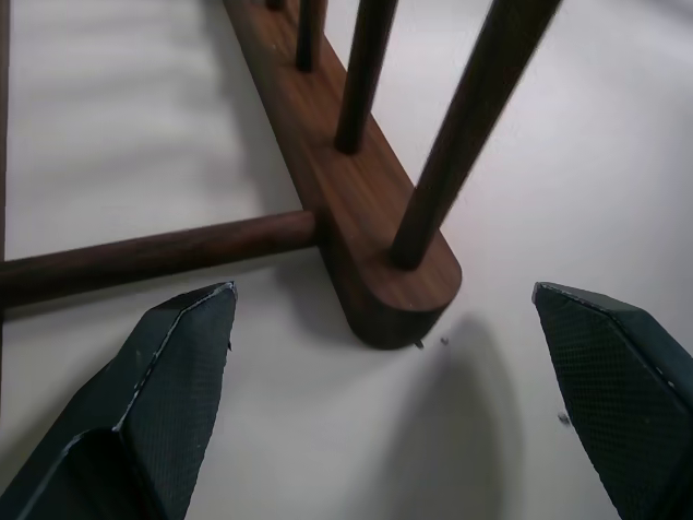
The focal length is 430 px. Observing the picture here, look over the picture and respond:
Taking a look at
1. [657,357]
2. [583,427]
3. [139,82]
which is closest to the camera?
[657,357]

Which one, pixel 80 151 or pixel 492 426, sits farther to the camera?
pixel 80 151

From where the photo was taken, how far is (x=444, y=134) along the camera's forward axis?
70 millimetres

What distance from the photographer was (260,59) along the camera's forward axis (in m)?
0.144

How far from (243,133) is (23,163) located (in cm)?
6.0

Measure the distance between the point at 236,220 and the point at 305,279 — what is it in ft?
0.083

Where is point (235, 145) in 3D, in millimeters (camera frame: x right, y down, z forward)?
(-34, -35, 132)

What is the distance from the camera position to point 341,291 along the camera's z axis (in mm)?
105

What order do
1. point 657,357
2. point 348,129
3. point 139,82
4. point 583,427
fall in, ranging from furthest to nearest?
point 139,82 > point 348,129 > point 583,427 > point 657,357

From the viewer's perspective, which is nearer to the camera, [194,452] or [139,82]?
[194,452]

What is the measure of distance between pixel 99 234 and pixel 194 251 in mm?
26

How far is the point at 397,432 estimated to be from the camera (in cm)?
8.9

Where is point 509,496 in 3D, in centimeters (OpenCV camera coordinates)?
(3.2, 4.7, 8.4)

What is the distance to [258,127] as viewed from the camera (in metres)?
0.140

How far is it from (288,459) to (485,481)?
0.040 meters

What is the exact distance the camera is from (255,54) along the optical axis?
0.147 meters

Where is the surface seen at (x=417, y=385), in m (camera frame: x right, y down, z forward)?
(0.016, 0.028, 0.096)

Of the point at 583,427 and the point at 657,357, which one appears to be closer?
the point at 657,357

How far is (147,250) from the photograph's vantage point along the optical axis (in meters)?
0.095

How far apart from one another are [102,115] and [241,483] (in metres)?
0.112

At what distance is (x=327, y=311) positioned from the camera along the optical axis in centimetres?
10.3

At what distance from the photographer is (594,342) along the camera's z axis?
7.8 centimetres
